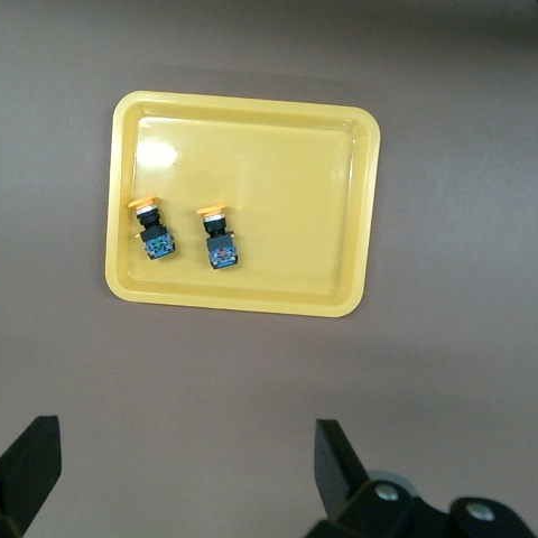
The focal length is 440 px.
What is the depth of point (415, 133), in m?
0.562
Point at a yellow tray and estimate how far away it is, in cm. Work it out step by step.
Pixel: (290, 167)
Edge pixels: (110, 193), (370, 214)
Size in pixels = √((370 − 110)² + (214 − 193)²) = 261 px
True size ≈ 33.3 cm
Distance = focal length × true size / size in pixels = 440 × 33.3 / 261 = 56.1 cm
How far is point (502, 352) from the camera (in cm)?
59.0
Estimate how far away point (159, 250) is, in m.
0.553
